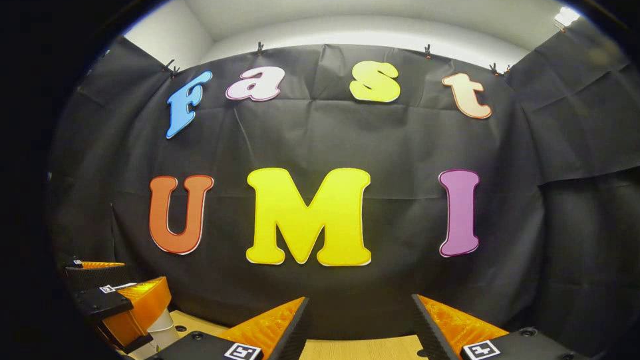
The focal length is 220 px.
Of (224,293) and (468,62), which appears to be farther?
(468,62)

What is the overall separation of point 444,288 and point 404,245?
231mm

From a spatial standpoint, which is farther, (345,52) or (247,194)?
(345,52)

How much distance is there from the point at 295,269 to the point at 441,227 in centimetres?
43.5

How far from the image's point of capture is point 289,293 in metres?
0.52

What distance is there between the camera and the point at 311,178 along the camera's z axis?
59.4 cm

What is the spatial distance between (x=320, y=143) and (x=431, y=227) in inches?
16.83

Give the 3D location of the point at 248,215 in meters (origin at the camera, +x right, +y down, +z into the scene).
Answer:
(-0.207, 0.109, 0.577)

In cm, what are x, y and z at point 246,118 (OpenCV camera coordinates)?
(-25.8, -24.0, 67.8)

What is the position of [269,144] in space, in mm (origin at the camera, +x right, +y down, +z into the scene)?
(-161, -128, 647)

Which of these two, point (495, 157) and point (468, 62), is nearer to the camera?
point (495, 157)

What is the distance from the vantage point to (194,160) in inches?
24.67

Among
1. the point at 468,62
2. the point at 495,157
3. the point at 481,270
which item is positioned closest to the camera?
the point at 481,270

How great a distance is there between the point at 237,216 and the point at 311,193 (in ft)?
0.76

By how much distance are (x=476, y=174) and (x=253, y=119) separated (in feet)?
2.53

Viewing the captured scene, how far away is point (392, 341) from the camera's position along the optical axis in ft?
1.63

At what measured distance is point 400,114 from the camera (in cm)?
67.8

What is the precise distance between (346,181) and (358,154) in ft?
0.35

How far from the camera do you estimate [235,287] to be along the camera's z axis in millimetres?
534

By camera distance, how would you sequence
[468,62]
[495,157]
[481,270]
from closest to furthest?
1. [481,270]
2. [495,157]
3. [468,62]

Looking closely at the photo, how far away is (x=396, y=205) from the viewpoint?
54.6 centimetres

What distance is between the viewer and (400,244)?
0.52m

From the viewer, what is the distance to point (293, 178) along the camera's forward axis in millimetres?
599
